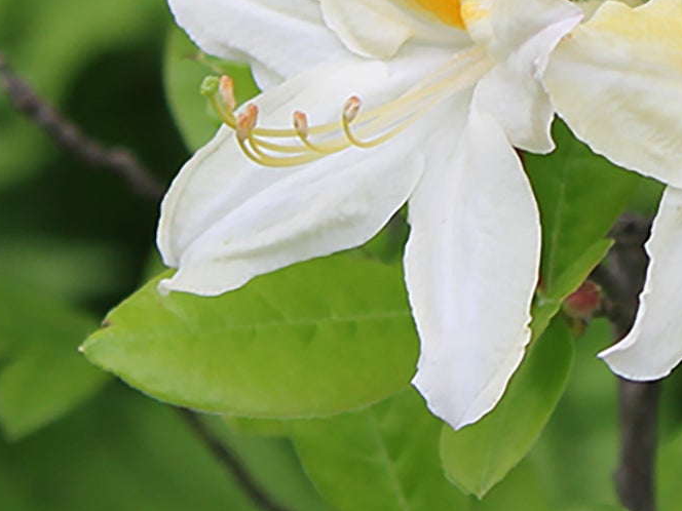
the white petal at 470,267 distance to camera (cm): 24.5
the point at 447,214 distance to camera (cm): 24.8
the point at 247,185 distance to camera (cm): 25.4
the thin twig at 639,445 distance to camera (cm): 28.2
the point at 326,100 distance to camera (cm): 25.8
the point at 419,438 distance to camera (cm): 28.8
